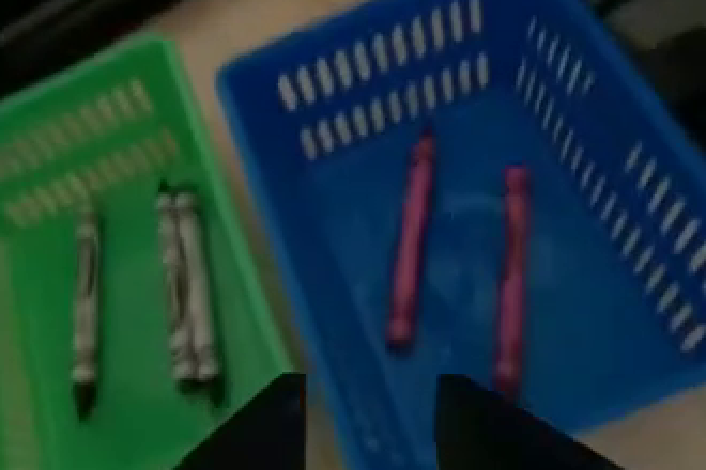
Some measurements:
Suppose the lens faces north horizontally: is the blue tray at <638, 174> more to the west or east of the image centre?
east
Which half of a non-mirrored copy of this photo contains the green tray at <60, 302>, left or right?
left
